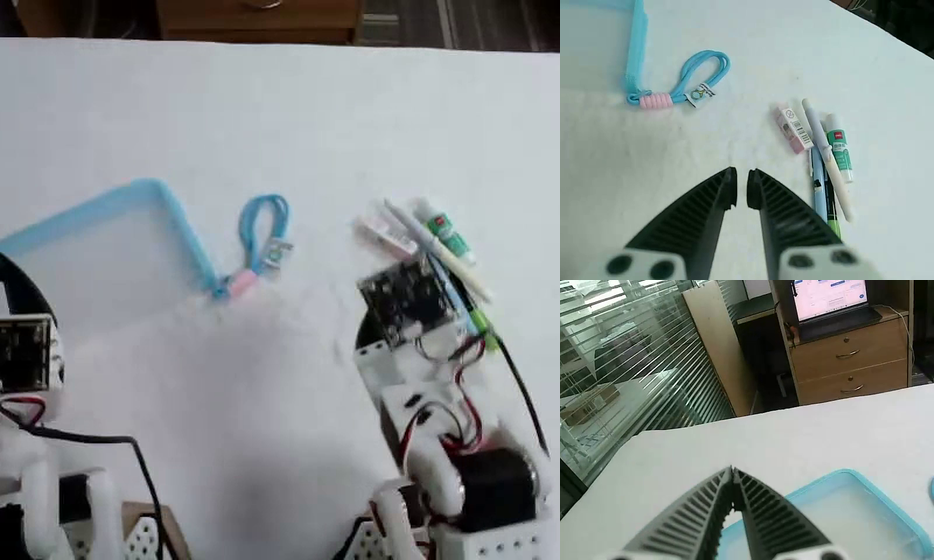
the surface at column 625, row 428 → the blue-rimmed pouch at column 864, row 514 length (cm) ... 77.0
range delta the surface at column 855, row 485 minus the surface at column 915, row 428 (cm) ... -7.3
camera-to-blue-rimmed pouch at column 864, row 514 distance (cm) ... 38.3
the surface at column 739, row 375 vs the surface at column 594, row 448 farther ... surface at column 739, row 375
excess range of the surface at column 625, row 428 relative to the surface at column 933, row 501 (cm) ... 51.6
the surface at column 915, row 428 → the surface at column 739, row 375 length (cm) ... 152.2
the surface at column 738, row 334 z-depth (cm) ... 210.6
